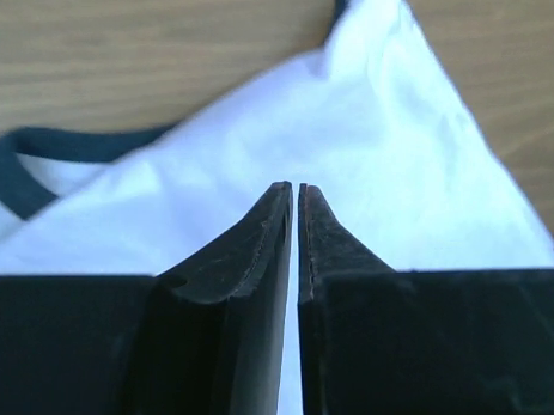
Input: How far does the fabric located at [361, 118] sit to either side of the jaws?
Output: Right by 0.032 m
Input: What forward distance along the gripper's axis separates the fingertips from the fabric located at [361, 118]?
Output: ~0.083 m
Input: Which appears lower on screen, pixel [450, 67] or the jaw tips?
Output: The jaw tips
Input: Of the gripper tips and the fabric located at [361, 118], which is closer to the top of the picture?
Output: The fabric located at [361, 118]
